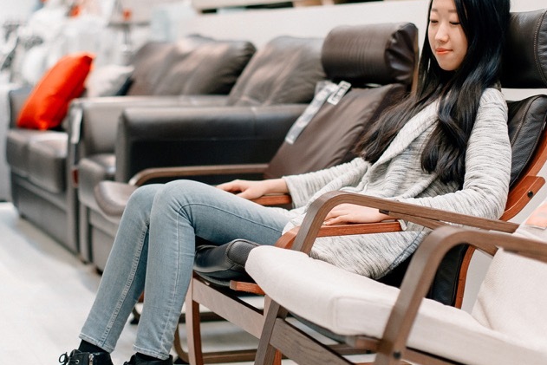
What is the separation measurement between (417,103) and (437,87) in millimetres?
65

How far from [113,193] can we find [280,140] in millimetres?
696

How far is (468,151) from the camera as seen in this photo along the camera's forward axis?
232 cm

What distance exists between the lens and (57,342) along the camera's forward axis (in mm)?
3105

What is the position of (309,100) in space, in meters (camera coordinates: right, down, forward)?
(0.12, -0.28, 3.68)

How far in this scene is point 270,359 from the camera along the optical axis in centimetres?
214

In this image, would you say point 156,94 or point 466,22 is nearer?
point 466,22

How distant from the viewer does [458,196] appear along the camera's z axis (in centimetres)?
222

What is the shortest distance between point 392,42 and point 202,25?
2744 mm

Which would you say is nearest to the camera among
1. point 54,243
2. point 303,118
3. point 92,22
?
point 303,118

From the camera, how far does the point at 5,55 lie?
8172 mm

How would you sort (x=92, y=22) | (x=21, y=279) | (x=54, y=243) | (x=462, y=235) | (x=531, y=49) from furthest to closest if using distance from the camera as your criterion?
(x=92, y=22) > (x=54, y=243) > (x=21, y=279) > (x=531, y=49) > (x=462, y=235)

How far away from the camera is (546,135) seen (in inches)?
93.4

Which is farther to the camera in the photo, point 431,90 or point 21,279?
point 21,279

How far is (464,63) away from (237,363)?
3.44 feet

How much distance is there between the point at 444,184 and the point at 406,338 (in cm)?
71

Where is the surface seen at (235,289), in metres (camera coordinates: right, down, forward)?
(-0.08, 0.22, 2.30)

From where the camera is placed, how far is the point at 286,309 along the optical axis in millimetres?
2056

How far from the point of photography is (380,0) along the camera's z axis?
14.1 ft

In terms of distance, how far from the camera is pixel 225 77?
429 cm

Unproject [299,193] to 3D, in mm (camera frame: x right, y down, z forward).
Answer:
(65, 28, 2758)

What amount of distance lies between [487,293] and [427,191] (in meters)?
0.27

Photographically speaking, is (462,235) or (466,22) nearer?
(462,235)
